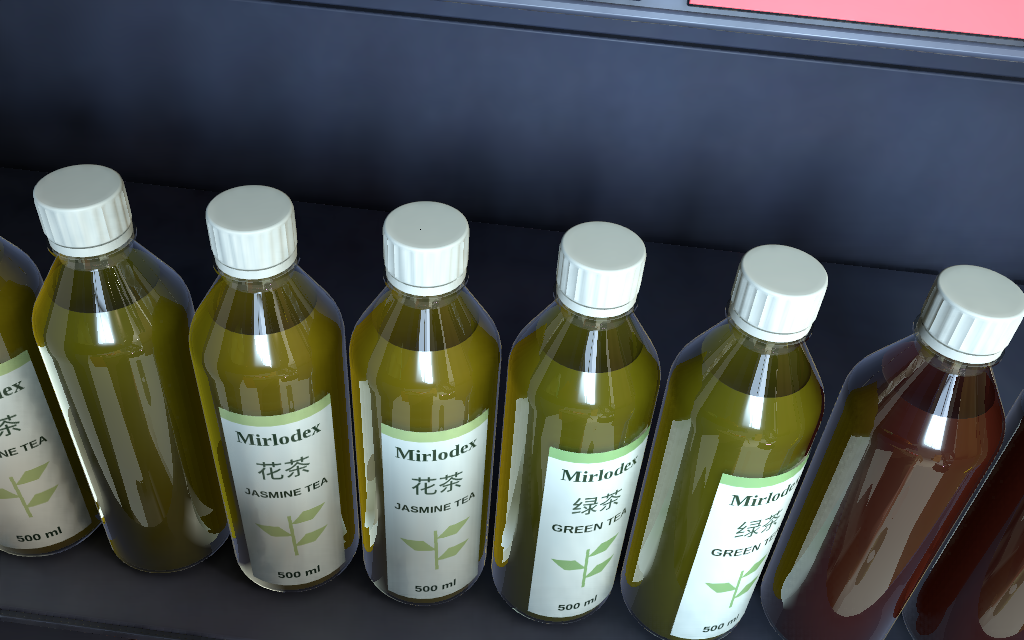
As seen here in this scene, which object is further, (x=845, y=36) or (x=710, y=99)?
(x=710, y=99)

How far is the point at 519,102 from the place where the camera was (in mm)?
655

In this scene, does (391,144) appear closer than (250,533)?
No

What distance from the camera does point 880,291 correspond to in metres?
0.675

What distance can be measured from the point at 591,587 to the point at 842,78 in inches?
14.97

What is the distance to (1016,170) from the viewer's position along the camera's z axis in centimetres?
64.8

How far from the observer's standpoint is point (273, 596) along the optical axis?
1.515 ft

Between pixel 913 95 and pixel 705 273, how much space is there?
0.179 meters

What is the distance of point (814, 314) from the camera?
1.105 ft

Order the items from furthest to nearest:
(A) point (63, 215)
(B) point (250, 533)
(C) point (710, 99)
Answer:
(C) point (710, 99) > (B) point (250, 533) > (A) point (63, 215)

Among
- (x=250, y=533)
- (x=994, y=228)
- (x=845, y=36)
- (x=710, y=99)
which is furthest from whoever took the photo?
(x=994, y=228)

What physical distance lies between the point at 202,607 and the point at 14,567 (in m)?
0.098

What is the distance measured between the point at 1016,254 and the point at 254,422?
575 mm

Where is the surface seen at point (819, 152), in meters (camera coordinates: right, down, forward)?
(0.213, -0.116, 0.655)

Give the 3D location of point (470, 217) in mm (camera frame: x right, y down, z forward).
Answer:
(-32, -78, 723)

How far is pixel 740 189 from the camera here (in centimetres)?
68.1

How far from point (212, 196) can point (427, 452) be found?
16.12 inches

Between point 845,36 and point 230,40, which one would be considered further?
point 230,40

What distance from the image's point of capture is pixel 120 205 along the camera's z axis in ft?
1.151

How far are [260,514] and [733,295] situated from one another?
225 mm

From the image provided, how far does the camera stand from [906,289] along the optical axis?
0.679 m

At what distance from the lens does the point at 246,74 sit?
2.180 ft

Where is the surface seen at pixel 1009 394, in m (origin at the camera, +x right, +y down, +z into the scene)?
(0.317, 0.048, 0.603)
